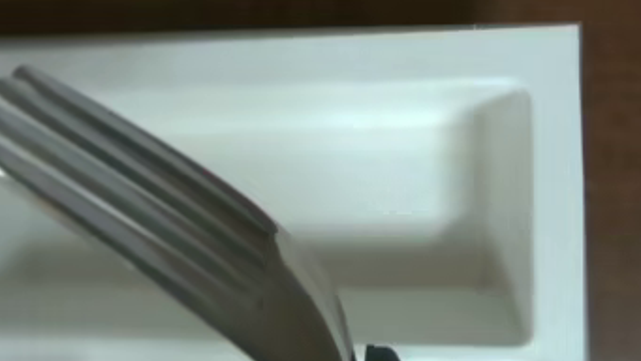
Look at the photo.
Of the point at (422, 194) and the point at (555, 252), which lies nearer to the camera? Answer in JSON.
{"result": "point at (555, 252)"}
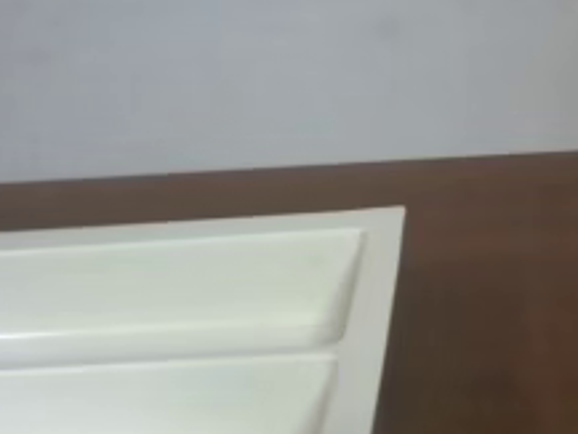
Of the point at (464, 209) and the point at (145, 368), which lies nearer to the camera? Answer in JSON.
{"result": "point at (145, 368)"}
